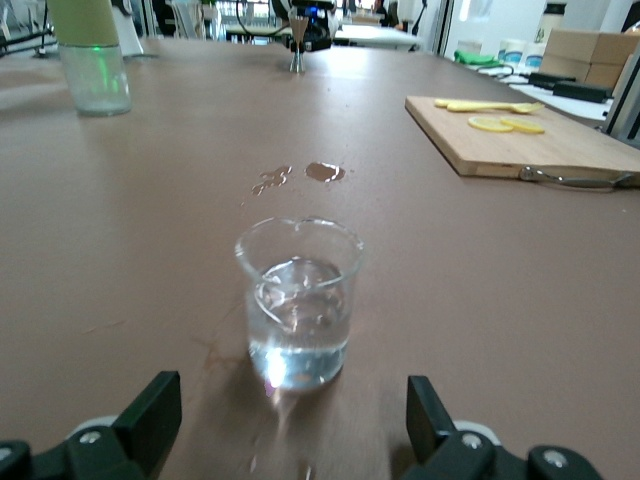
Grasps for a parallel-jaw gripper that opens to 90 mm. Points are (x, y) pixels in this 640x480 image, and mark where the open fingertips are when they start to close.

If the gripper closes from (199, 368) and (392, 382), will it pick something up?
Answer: No

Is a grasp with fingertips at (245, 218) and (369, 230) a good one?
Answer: No

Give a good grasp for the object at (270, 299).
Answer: [[216, 280], [376, 289]]

